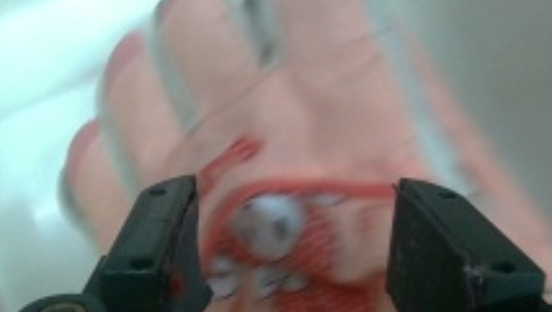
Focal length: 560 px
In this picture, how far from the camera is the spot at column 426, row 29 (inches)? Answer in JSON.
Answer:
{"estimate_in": 10.5}
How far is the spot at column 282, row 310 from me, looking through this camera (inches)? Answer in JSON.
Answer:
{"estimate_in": 4.1}
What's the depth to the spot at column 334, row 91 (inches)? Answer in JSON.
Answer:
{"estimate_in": 4.6}
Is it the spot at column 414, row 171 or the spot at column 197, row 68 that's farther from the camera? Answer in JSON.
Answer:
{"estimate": "spot at column 197, row 68"}
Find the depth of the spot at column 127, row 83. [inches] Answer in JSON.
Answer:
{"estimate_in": 6.6}
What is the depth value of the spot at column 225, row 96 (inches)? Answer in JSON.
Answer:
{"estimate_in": 5.3}
